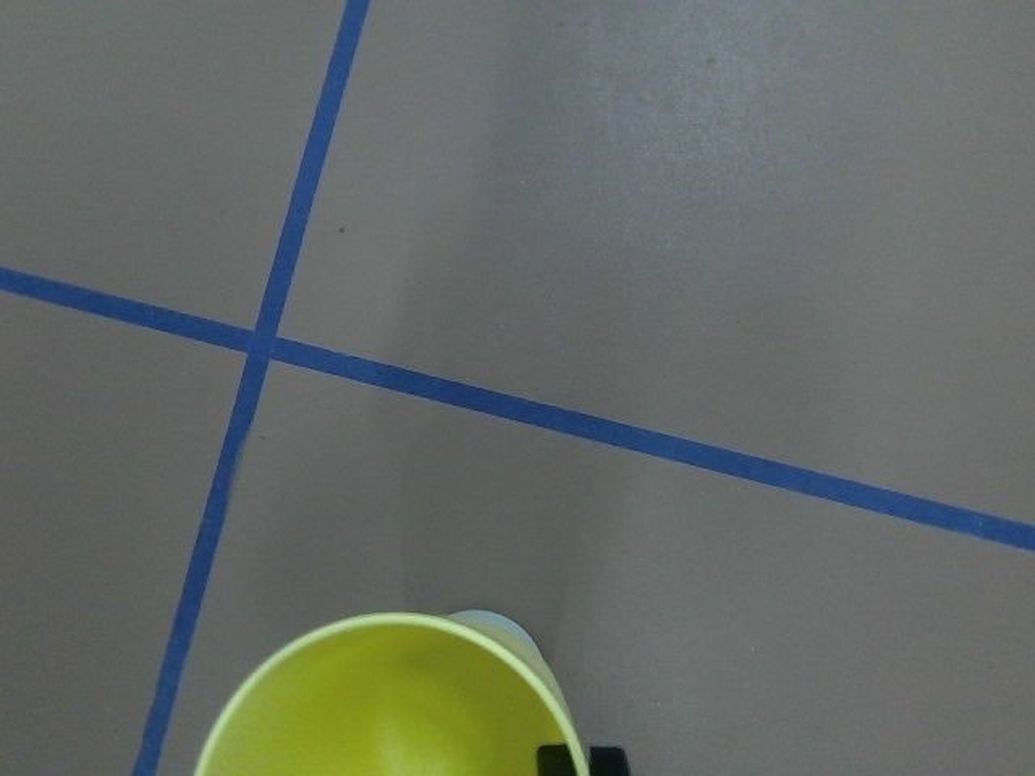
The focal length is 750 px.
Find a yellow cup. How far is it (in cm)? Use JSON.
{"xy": [375, 694], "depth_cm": 20.7}
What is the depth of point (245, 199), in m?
0.328
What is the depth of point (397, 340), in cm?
32.2
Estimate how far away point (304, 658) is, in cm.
17.9
